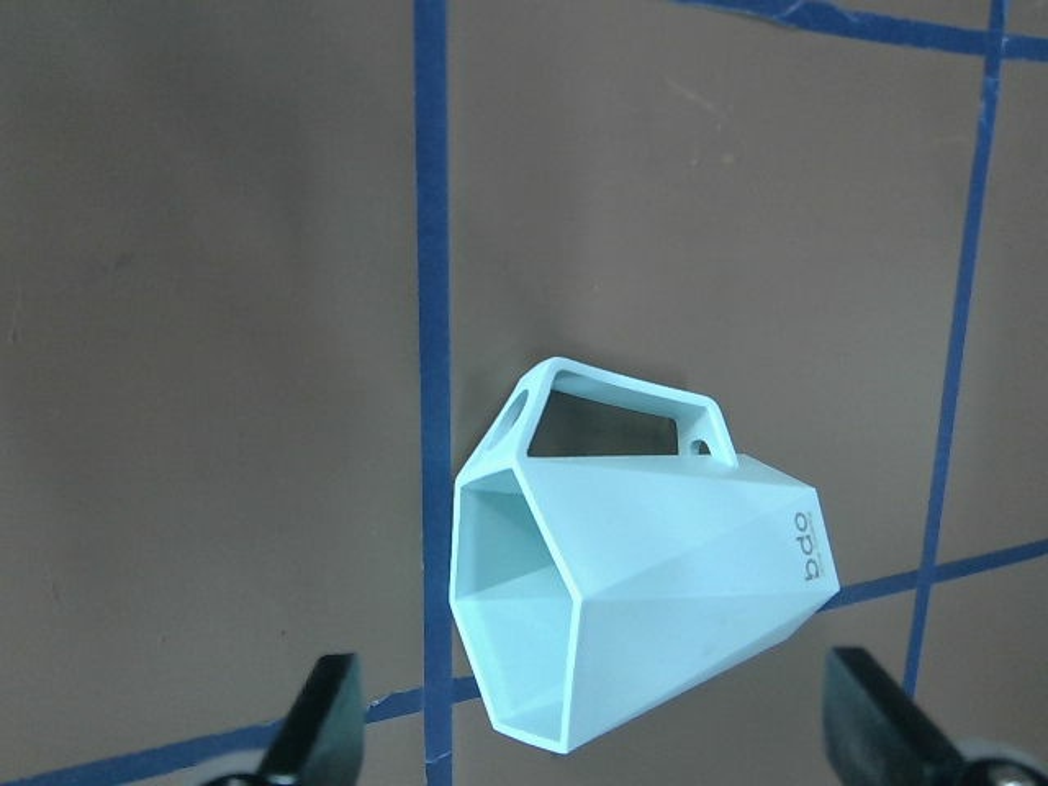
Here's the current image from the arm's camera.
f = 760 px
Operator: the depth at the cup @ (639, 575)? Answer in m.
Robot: 0.198 metres
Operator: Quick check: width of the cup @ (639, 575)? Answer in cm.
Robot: 11.5 centimetres
